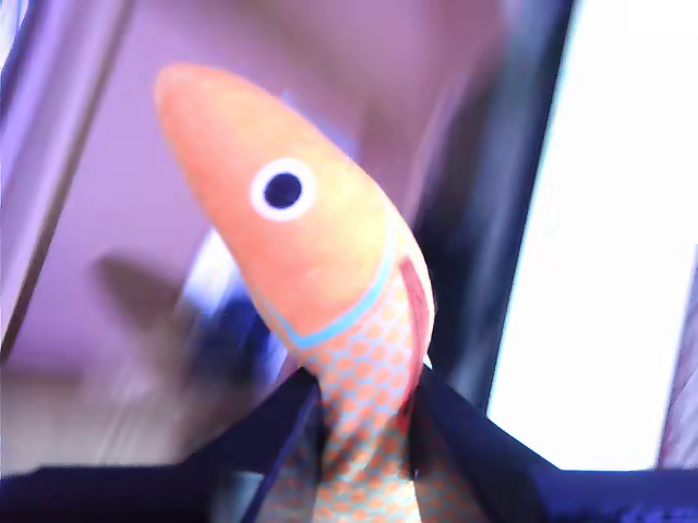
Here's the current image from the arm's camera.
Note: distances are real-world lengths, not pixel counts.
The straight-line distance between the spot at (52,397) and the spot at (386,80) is 11.1 inches.
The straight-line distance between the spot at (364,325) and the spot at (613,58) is 13.2 inches.
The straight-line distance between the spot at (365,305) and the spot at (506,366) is 10.4 inches.
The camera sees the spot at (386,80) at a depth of 13.9 inches.
